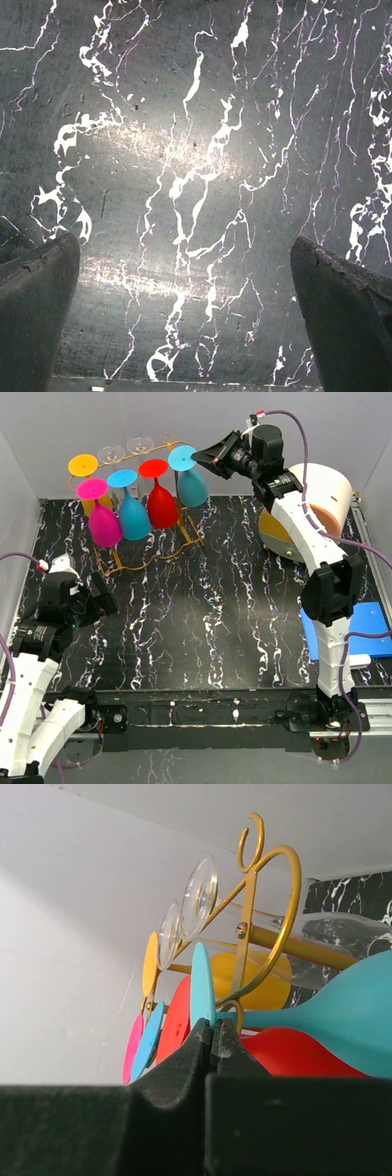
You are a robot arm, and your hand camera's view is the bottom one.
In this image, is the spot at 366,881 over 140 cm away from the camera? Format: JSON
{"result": false}

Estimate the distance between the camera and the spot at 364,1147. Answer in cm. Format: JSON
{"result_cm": 2.8}

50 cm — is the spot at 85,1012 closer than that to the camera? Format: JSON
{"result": false}

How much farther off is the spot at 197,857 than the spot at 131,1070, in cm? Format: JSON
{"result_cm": 35.8}

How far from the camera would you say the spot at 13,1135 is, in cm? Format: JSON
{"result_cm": 3.2}

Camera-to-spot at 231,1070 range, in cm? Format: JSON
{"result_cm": 8.6}

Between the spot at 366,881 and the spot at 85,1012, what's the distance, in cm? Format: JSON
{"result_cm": 56.4}

